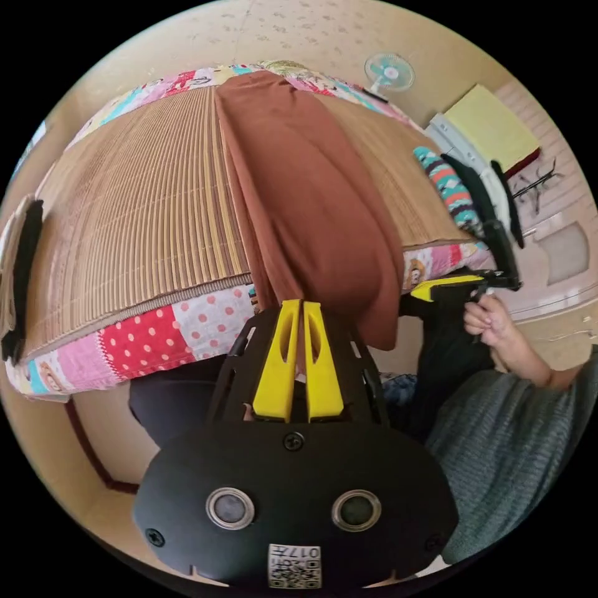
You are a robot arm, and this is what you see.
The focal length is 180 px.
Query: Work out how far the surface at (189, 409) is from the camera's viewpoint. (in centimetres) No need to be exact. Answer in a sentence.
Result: Relative to the camera, the surface at (189, 409) sits at a depth of 19 centimetres.
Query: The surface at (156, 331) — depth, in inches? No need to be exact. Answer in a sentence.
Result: The surface at (156, 331) appears at a camera distance of 7 inches.
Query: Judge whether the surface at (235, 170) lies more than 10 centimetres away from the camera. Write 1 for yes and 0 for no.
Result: 1
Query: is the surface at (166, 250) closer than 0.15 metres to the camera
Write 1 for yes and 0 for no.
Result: 0
